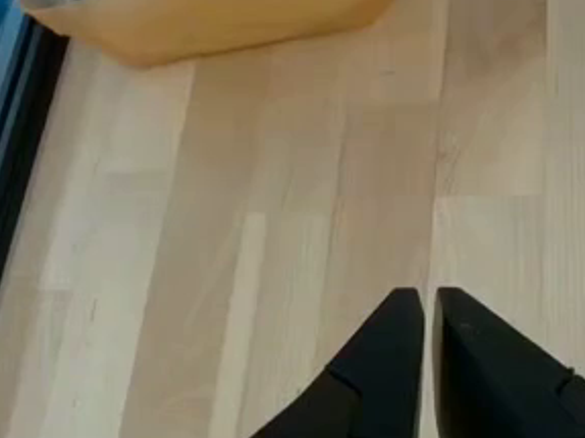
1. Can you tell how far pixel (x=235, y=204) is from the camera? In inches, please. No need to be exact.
Somewhere near 13 in.
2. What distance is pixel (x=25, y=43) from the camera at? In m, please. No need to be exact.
Roughly 0.42 m.
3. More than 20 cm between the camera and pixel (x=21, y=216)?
yep
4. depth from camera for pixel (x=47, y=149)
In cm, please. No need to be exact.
Depth: 40 cm.
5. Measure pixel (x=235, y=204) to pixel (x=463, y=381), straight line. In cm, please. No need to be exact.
About 25 cm.
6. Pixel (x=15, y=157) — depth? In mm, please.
I'd say 396 mm.
